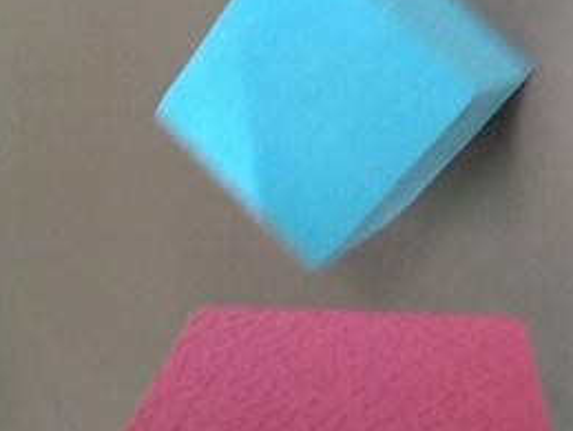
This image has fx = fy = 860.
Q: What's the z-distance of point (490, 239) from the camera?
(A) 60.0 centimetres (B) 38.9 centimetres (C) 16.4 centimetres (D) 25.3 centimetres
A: D
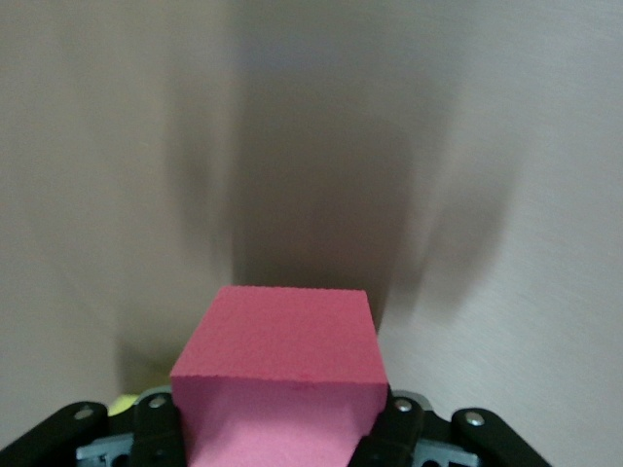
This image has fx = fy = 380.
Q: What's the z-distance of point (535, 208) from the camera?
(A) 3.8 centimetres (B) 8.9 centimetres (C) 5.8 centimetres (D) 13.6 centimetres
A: D
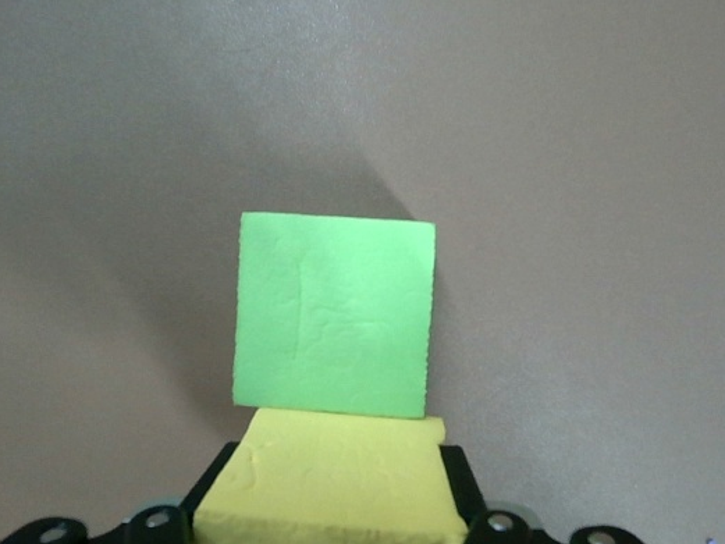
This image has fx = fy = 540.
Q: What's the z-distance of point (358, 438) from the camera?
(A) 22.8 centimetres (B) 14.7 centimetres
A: B
